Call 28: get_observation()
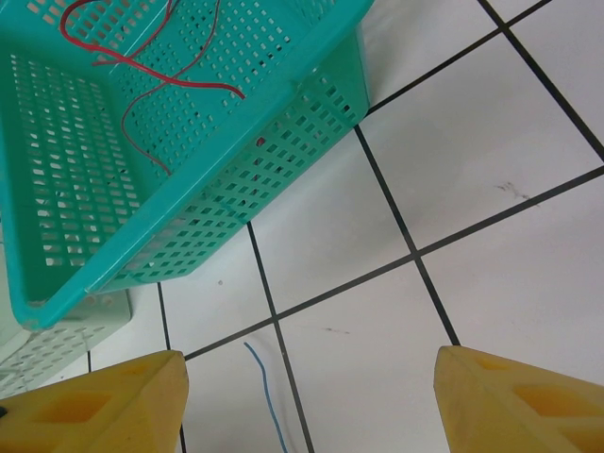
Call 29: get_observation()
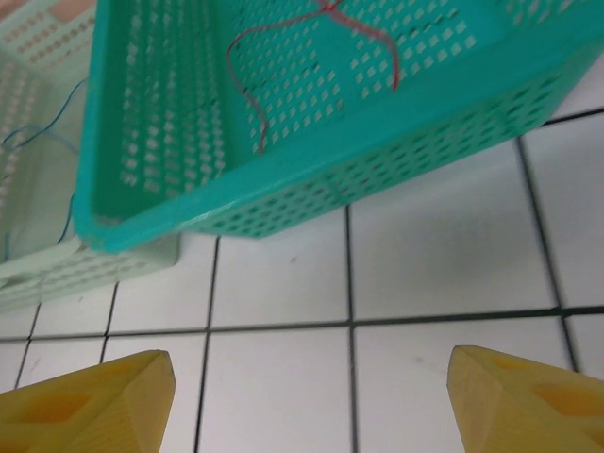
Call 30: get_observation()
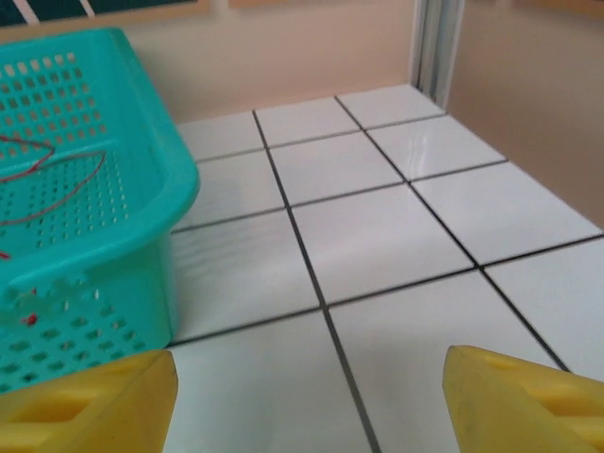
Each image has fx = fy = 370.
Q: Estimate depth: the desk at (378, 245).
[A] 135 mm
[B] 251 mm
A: [B] 251 mm
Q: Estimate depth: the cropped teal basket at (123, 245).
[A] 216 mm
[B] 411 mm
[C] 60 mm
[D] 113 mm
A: [D] 113 mm
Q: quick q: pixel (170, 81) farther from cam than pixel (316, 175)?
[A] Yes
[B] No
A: [A] Yes
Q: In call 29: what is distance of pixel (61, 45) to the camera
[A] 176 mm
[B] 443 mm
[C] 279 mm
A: [B] 443 mm
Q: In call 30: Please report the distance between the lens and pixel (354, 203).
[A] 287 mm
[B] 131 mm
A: [A] 287 mm
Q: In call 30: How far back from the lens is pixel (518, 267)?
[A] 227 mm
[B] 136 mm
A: [A] 227 mm
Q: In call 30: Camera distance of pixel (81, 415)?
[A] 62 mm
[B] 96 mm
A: [A] 62 mm
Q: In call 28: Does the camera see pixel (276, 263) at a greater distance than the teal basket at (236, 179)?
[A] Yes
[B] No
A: [A] Yes
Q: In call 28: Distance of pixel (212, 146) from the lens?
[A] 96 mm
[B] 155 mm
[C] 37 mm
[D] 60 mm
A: [B] 155 mm
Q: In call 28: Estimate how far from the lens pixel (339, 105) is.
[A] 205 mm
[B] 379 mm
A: [A] 205 mm
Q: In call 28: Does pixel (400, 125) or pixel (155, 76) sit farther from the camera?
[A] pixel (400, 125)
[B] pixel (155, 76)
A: [B] pixel (155, 76)
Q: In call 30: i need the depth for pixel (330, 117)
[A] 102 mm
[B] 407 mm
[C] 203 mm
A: [B] 407 mm
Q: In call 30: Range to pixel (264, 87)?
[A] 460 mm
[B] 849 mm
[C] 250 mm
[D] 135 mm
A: [A] 460 mm
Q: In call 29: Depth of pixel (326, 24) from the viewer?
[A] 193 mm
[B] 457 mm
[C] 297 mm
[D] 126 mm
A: [C] 297 mm
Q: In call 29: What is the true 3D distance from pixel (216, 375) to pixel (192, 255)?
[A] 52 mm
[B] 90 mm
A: [B] 90 mm
